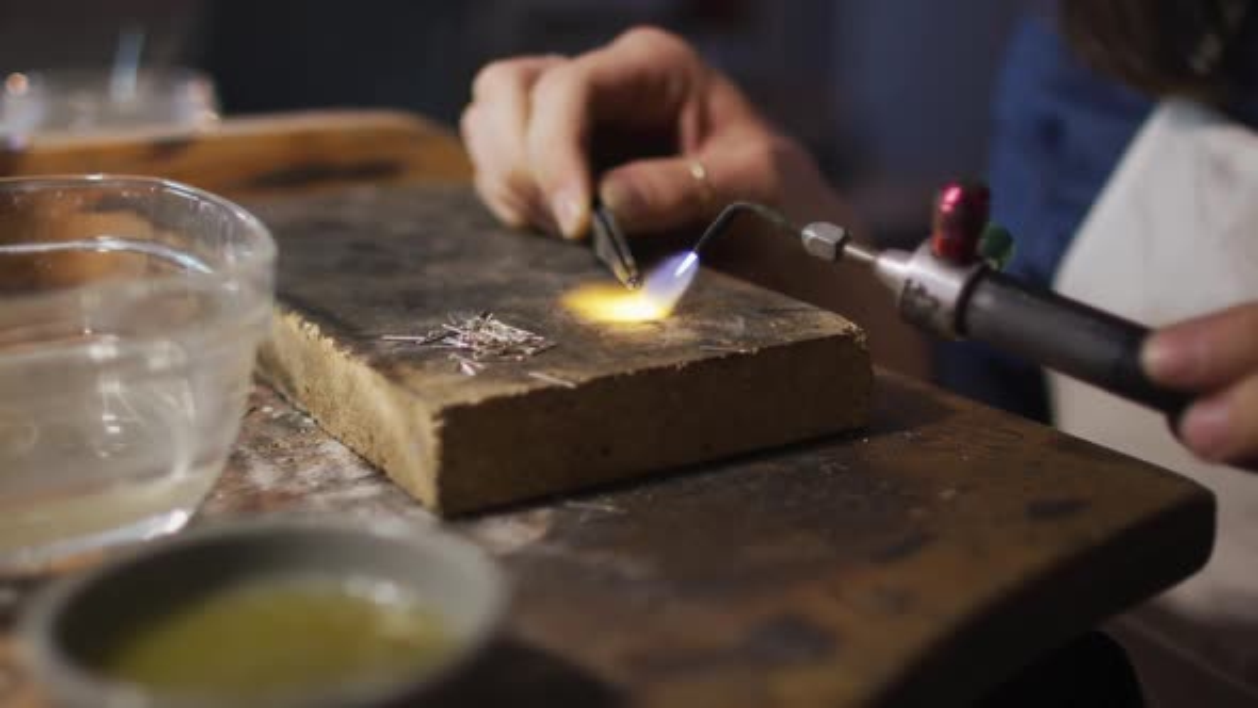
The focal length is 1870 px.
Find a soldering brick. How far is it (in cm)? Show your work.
Location: (553, 391)
Edge pixels: (280, 310), (864, 412)
Size in the image = sqrt((864 - 280)**2 + (412 - 310)**2) = 593 px
True size ~ 17.5 cm
Distance from the camera = focal length * true size / size in the image = 1870 * 17.5 / 593 = 55.2 cm
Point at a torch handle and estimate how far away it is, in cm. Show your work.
Location: (1065, 338)
Edge pixels: (969, 293), (1188, 399)
Size in the image = sqrt((1188 - 969)**2 + (399 - 293)**2) = 243 px
True size ~ 6.6 cm
Distance from the camera = focal length * true size / size in the image = 1870 * 6.6 / 243 = 50.8 cm
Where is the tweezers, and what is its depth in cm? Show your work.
Location: (615, 248)
Edge pixels: (595, 205), (634, 288)
Size in the image = sqrt((634 - 595)**2 + (288 - 205)**2) = 92 px
True size ~ 3.1 cm
Distance from the camera = focal length * true size / size in the image = 1870 * 3.1 / 92 = 63.0 cm
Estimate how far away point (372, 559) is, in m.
0.439
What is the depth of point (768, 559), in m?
0.491
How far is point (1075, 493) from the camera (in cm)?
52.6
